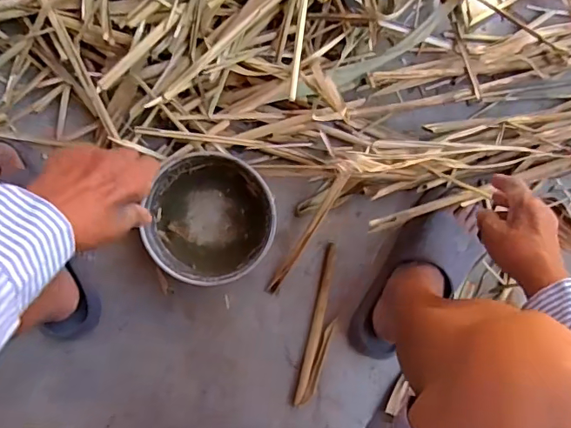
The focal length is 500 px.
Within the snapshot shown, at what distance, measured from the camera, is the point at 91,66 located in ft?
2.18

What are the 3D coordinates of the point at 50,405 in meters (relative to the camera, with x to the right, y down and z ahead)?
(-0.325, 0.266, 0.695)

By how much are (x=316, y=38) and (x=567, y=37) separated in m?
0.37

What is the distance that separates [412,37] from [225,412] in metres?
0.57

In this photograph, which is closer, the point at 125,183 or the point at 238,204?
the point at 125,183

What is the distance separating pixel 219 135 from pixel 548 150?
45.7 centimetres

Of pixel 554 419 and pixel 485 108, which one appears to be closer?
pixel 554 419

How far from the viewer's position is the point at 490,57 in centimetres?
68.0

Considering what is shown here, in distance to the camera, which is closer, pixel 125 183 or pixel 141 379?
pixel 125 183

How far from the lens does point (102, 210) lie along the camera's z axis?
38.6cm

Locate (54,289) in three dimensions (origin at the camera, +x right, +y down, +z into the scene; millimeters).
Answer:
(-284, 93, 623)

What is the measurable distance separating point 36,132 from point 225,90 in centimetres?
24.9

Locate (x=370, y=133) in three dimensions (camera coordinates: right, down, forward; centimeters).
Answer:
(11.9, -11.2, 69.4)

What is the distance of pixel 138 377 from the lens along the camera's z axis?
700 millimetres

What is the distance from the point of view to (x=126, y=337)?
2.274 feet

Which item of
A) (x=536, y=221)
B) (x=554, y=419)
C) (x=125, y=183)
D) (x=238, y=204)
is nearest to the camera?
(x=554, y=419)

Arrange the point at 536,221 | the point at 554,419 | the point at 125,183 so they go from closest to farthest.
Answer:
the point at 554,419
the point at 125,183
the point at 536,221

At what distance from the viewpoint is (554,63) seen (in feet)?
2.29

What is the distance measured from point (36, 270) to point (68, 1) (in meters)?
0.40

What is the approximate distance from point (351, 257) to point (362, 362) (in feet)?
0.52

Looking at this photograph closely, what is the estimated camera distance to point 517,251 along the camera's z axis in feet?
1.52

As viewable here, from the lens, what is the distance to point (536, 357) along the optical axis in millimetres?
270

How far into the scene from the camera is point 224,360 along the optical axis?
0.70 m
